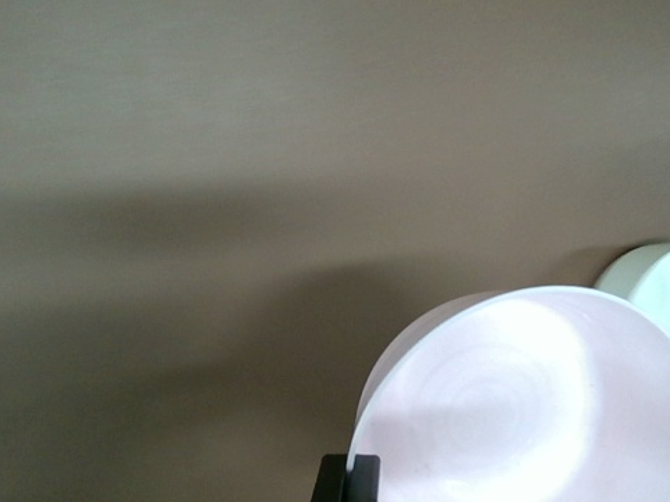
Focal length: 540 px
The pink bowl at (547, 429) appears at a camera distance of 19.5cm.
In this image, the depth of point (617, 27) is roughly 32.4cm.
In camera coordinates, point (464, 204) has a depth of 31.8cm.
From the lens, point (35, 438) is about 28.0cm away.
